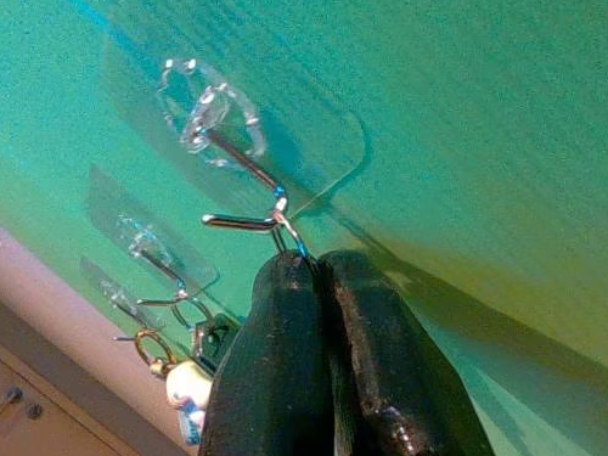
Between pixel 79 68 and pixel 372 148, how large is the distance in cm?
7.4

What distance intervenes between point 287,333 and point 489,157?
38 mm

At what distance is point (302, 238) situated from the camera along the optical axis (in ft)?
0.36

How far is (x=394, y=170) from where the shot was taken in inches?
3.18

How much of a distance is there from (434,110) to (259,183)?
0.146 ft

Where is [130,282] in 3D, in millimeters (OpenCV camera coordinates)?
(-81, 26, 226)

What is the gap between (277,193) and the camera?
0.334 ft

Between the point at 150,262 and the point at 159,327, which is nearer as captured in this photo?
the point at 150,262

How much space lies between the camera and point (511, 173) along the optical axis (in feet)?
0.23

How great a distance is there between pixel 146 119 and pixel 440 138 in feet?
0.23

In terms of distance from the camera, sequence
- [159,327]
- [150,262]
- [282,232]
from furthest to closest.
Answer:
[159,327] > [150,262] > [282,232]

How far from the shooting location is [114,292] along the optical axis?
0.26 metres

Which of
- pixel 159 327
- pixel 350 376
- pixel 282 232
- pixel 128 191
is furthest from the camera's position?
pixel 159 327

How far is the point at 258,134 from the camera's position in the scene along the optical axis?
0.09 meters

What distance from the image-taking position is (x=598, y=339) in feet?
0.27

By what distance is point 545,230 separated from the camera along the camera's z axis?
7.3 centimetres

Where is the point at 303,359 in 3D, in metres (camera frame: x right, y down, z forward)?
(0.000, 0.018, 0.067)

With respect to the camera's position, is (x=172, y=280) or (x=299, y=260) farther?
(x=172, y=280)

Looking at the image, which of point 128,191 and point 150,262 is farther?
point 150,262

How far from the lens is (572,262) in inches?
2.94

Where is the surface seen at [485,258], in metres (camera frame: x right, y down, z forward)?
(0.030, 0.005, 0.083)

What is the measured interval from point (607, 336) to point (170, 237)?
119 millimetres
